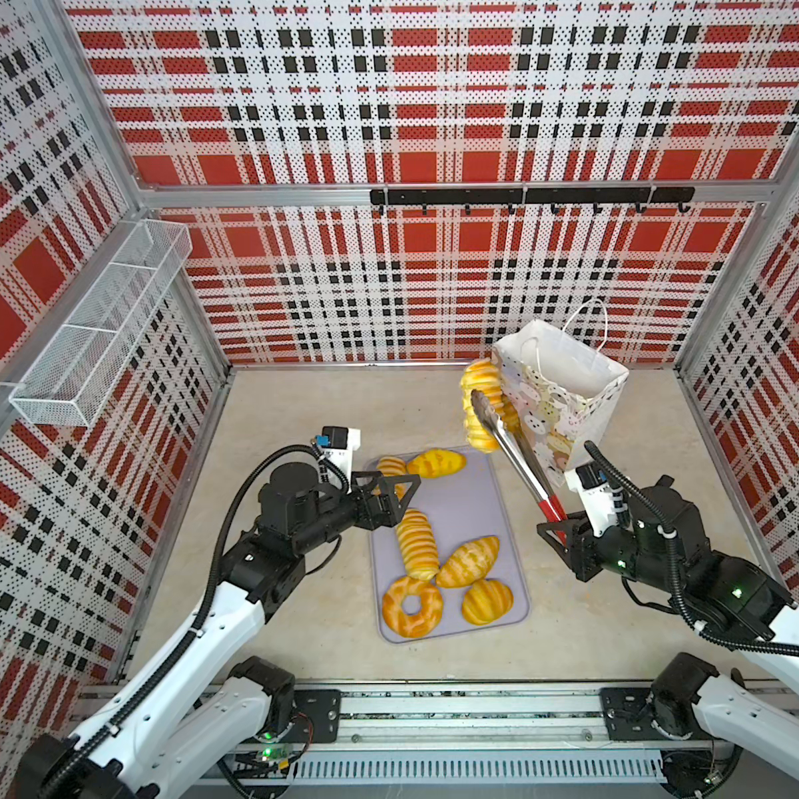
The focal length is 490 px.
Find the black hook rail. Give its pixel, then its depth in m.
(466, 198), 0.900 m
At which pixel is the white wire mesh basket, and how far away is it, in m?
(70, 381), 0.694 m
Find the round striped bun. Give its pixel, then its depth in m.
(487, 600), 0.821 m
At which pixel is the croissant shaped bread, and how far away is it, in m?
(471, 562), 0.867 m
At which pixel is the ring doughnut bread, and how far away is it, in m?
(429, 597), 0.846 m
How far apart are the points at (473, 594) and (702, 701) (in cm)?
35.1
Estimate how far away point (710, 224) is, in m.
0.974
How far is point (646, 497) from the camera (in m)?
0.553
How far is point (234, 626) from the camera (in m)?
0.502
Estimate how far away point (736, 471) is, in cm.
107.6
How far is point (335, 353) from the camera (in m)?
1.273
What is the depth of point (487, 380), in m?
0.737
